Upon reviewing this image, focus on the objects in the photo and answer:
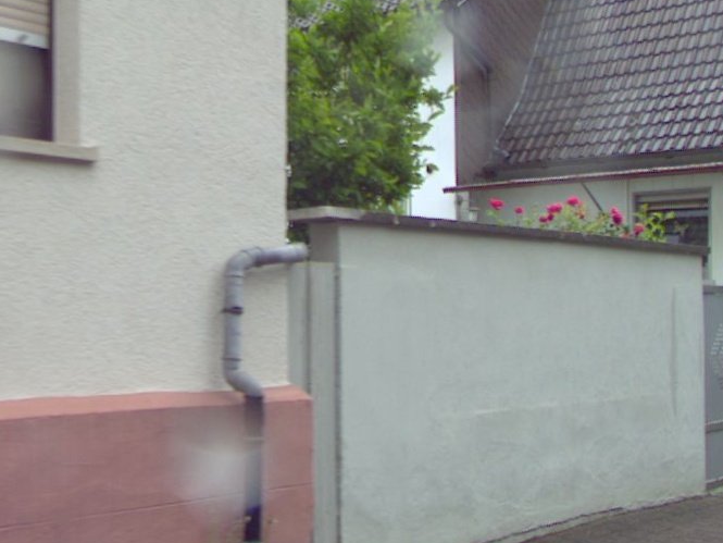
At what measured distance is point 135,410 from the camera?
4.08 metres

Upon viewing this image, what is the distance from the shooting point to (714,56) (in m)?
17.2

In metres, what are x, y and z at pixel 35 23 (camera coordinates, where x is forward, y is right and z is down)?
(4.10, -1.26, -0.95)

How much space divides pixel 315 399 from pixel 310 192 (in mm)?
1936

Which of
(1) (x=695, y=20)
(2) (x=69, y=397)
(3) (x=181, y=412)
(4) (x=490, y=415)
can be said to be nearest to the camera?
(2) (x=69, y=397)

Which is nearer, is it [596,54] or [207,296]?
[207,296]

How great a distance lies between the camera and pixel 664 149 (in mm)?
15949

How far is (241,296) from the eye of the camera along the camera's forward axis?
4806mm

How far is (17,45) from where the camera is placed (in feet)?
13.6

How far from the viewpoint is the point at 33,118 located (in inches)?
162

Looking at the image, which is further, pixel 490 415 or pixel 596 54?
pixel 596 54

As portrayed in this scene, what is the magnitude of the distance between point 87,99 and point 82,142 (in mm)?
173

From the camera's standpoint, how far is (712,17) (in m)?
17.7

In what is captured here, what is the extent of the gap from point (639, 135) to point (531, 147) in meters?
1.49

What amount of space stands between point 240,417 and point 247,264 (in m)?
0.68

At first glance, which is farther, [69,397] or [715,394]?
[715,394]

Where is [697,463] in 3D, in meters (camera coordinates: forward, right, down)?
(8.83, 2.39, 1.37)

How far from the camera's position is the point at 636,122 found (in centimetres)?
1668

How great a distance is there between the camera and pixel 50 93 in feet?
13.6

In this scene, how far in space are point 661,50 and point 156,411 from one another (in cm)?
1495

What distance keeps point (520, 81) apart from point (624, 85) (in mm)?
1654

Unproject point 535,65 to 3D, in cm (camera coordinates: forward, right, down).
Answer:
(1867, 267, -319)

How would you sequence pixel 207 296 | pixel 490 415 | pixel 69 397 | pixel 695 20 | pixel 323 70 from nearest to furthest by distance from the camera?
pixel 69 397
pixel 207 296
pixel 490 415
pixel 323 70
pixel 695 20
